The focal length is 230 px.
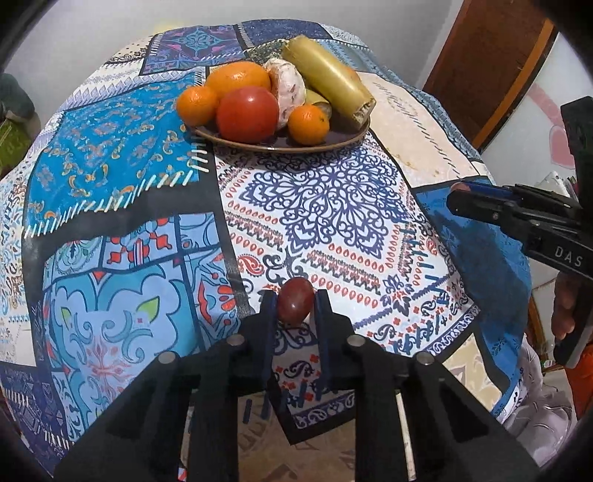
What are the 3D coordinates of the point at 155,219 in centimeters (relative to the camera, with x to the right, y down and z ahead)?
(-10.0, -1.4, 13.8)

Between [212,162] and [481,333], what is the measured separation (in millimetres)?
260

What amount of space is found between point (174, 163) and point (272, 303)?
0.456ft

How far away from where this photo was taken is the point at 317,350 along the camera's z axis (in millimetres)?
114

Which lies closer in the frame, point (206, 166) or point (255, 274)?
point (255, 274)

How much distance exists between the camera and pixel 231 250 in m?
0.14

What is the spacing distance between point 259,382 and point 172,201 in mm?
137

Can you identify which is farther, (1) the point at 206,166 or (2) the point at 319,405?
(1) the point at 206,166

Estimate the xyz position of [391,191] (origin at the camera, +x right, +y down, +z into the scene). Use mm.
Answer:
(82, -42, 184)

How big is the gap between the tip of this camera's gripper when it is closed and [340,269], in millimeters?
34

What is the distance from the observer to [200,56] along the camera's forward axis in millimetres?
302

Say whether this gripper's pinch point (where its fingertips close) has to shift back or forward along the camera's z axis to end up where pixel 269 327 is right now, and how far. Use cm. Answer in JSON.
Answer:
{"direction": "back", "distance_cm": 4.3}

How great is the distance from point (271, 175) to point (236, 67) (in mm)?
117

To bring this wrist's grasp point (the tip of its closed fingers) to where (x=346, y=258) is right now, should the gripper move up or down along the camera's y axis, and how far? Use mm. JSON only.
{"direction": "up", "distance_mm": 22}

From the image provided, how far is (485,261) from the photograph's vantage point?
0.17 m

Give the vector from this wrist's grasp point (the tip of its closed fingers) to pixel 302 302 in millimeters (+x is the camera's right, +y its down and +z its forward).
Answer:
(3, -2, -16)

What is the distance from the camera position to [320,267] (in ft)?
0.47

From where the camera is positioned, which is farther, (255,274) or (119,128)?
(119,128)

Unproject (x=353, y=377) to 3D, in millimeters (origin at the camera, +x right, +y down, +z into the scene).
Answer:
(19, 47, 65)

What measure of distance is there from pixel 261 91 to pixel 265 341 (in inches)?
6.59

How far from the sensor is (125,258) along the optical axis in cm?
12.3

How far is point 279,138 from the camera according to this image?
0.18 metres

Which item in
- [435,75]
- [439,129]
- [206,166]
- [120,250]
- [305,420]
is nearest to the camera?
[305,420]

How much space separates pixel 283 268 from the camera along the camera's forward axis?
138 mm

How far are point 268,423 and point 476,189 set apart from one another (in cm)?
20.7

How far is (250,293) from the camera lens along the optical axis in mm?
127

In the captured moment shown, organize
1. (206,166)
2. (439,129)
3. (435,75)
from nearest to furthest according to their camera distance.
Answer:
(206,166) < (439,129) < (435,75)
